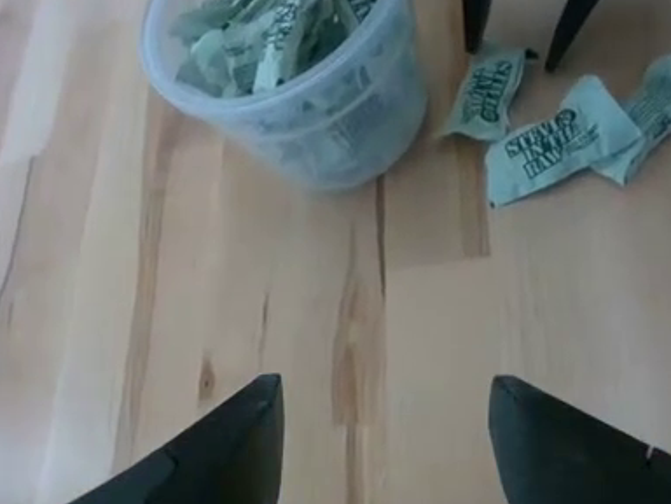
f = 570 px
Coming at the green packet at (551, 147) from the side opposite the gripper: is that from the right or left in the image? right
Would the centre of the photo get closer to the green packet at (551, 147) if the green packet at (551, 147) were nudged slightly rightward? no
